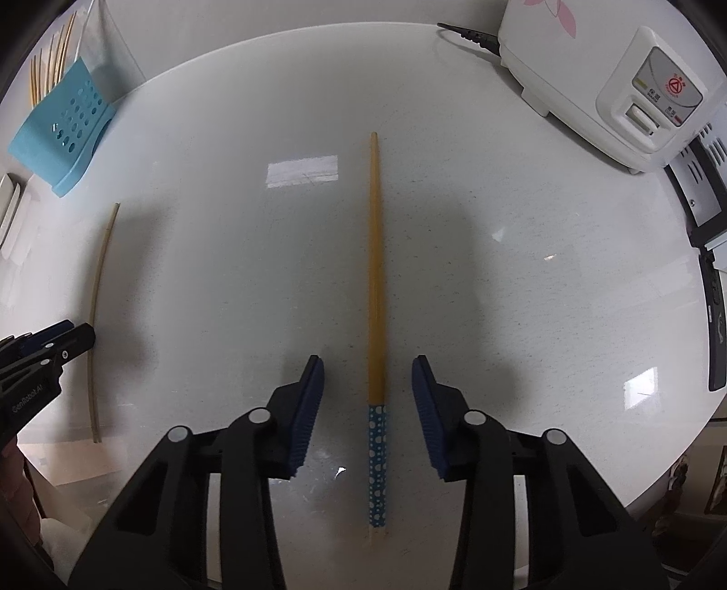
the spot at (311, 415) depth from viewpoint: 3.7 in
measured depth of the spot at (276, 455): 2.6 in
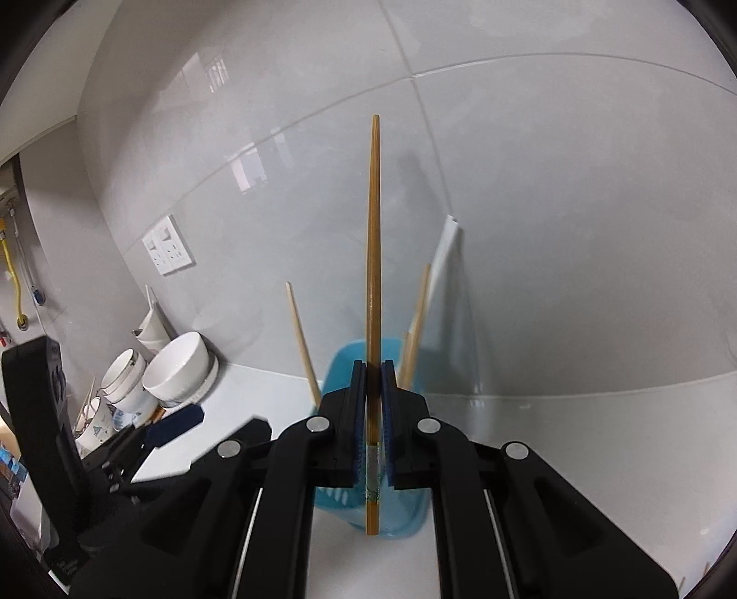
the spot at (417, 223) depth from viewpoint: 8.7 in
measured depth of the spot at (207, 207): 11.8 in
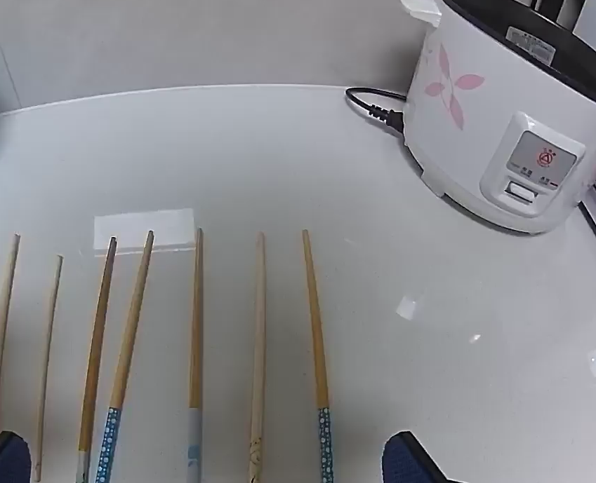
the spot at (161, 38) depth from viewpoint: 18.0 in
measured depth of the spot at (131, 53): 18.3 in
